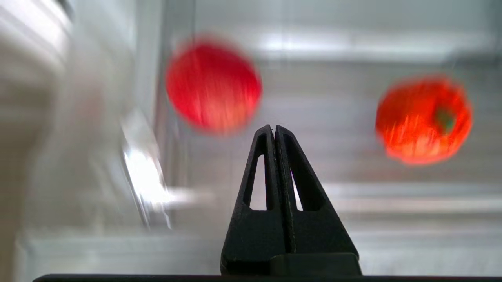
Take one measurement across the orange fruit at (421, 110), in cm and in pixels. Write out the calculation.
Physical span ≈ 7.7 cm
Endpoints: (414, 80), (434, 162)
Apparent span = √((434 - 414)² + (162 - 80)²) = 84 px
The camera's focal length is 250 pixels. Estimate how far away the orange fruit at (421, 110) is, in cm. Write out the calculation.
Depth = focal length · physical span / apparent span = 250 · 7.7 / 84 = 22.9 cm
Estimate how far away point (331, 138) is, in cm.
25.6
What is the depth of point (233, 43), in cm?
27.2
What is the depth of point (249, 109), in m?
0.23
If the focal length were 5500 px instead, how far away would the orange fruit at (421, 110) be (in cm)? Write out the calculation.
Depth = focal length · physical span / apparent span = 5500 · 7.7 / 84 = 504.2 cm
